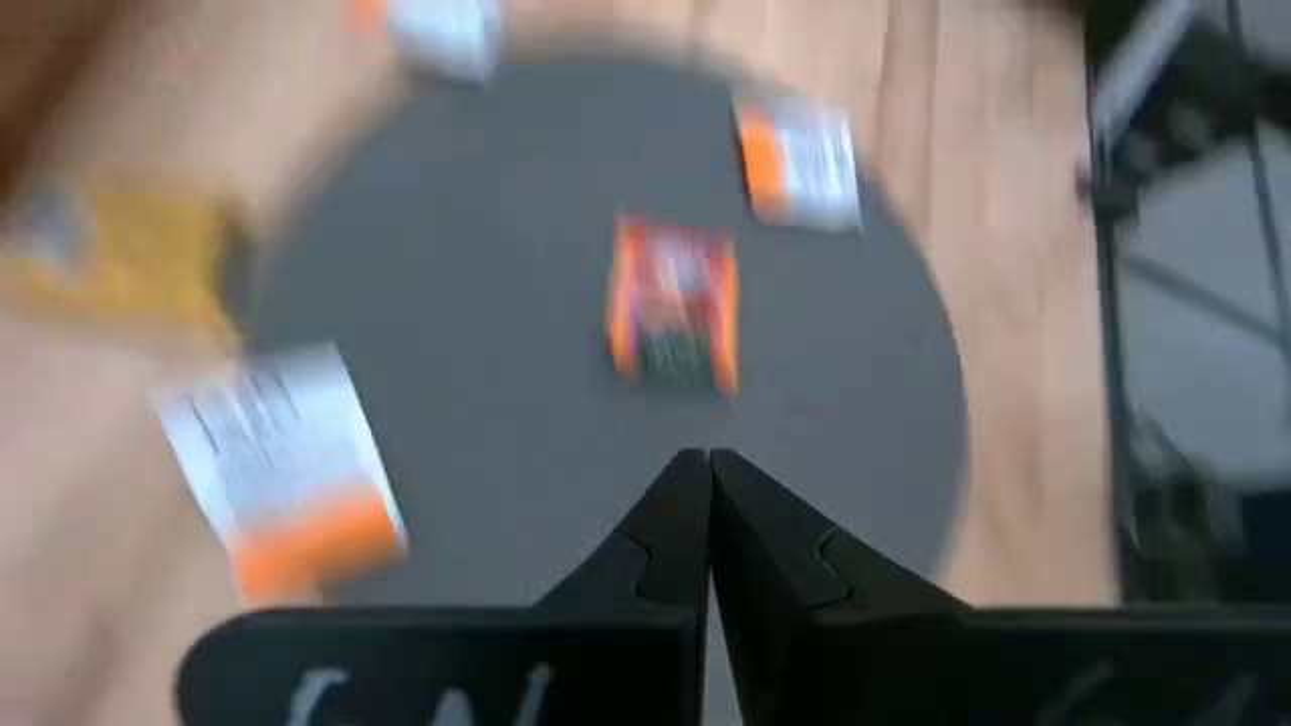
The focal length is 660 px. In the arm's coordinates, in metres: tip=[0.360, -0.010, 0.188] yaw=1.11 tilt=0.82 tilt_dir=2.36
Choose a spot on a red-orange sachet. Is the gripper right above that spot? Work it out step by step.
Red-orange sachet: at (676, 303)
Spot straight below the gripper: (532, 588)
Error right in the picture ≈ 0.062 m
Error up in the picture ≈ 0.141 m
Picture right, in the arm's axes = (cos(yaw), sin(yaw)) = (cos(1.11), sin(1.11)) = (0.445, 0.896)
Picture up, in the arm's axes = (-sin(yaw), cos(yaw)) = (-0.896, 0.445)
Move = error right * picture right + error up * picture up = 0.062 * (0.445, 0.896) + 0.141 * (-0.896, 0.445) = (-0.099, 0.118) m
Target = tip + move = (0.360, -0.010) + (-0.099, 0.118) = (0.261, 0.108) m
Length of the move = sqrt((-0.099)^2 + 0.118^2) = 0.154 m
Lined up (within 0.02 m)? 0.154 >= 0.02, so no
